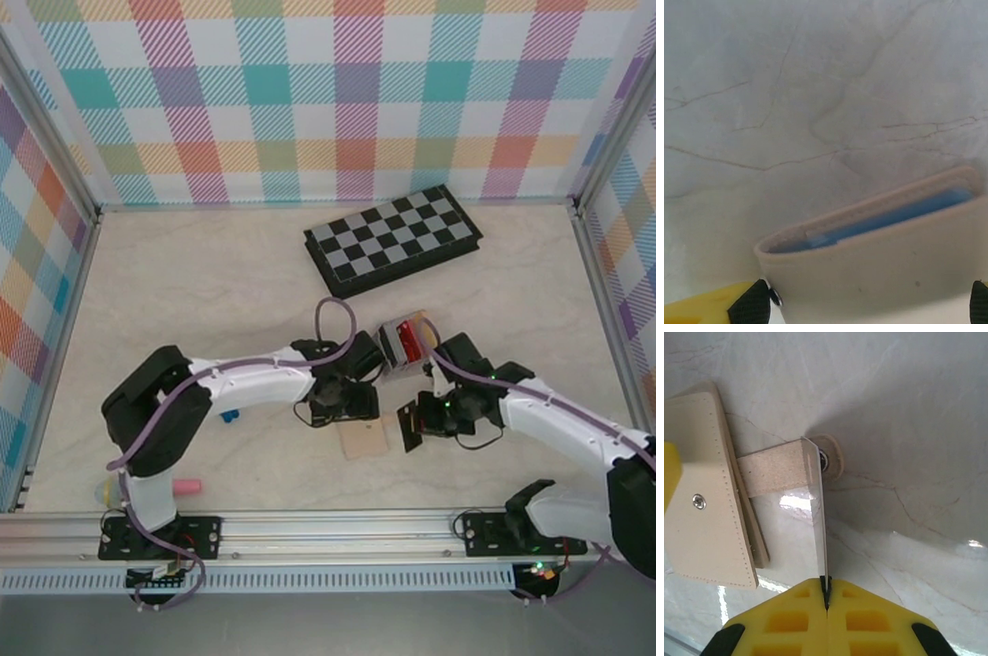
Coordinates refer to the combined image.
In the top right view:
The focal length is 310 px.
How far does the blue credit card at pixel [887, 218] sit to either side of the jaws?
Right 6 mm.
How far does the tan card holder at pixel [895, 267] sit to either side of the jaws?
Right 8 mm.
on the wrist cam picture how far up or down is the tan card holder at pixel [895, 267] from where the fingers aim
Up 6 mm.
